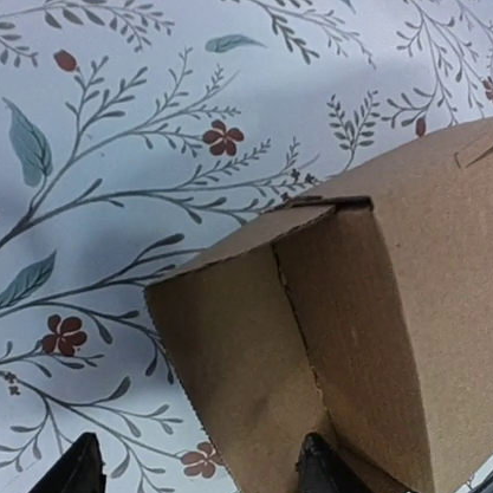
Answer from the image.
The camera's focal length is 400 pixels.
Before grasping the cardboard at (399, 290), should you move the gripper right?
yes

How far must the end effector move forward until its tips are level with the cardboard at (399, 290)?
1.3 centimetres

